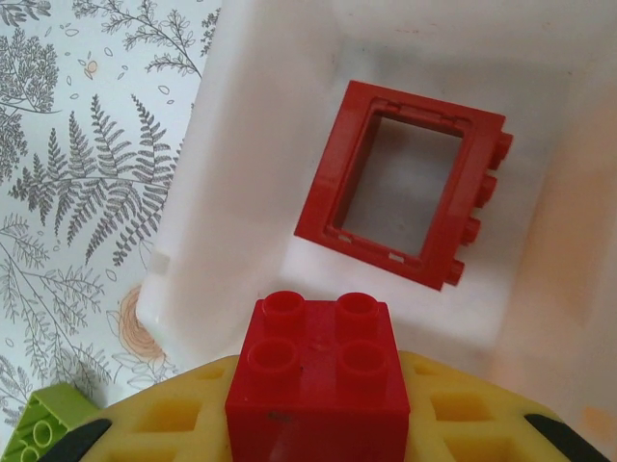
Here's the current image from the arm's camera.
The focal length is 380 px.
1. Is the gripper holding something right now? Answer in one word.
Yes
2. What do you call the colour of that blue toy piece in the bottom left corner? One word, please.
Green
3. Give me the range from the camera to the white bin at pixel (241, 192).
129 mm
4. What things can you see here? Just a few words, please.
Toy bricks, window frame, bin, gripper, patterned surface
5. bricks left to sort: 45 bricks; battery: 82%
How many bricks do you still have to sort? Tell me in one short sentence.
I have 45 bricks left to sort.
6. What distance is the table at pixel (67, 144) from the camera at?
232 mm
